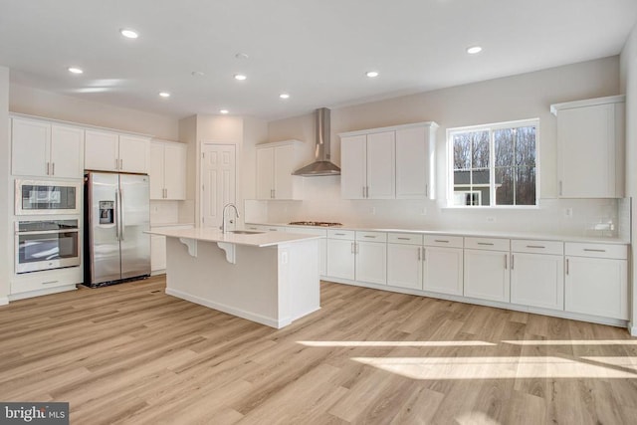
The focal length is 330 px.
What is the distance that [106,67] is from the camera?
4.16m

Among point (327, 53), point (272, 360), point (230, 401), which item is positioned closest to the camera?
point (230, 401)

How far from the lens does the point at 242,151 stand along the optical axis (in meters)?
6.46

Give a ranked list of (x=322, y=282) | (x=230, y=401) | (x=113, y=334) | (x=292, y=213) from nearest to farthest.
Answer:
1. (x=230, y=401)
2. (x=113, y=334)
3. (x=322, y=282)
4. (x=292, y=213)

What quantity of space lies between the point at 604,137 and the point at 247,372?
4.28 m

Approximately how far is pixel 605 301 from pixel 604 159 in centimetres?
150

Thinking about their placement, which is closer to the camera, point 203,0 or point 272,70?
point 203,0

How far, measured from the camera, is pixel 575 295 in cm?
360

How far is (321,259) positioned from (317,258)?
64.5 inches

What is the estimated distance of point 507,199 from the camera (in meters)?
4.58

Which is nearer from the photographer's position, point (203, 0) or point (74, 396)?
point (74, 396)

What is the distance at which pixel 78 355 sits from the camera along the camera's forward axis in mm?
2799

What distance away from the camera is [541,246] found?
3768mm

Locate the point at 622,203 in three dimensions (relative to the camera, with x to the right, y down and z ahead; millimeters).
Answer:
(3322, -98, 3658)

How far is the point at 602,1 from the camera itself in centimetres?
281

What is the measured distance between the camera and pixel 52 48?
144 inches

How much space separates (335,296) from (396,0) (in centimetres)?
348

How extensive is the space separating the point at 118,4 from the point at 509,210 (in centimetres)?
487

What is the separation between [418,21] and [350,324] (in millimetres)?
3062

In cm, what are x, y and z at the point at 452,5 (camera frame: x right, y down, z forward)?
(115, -178, 287)

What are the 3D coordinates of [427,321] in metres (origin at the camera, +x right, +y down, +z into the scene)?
(1.18, 1.18, 3.62)

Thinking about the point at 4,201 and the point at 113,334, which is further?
the point at 4,201

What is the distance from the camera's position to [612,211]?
385cm
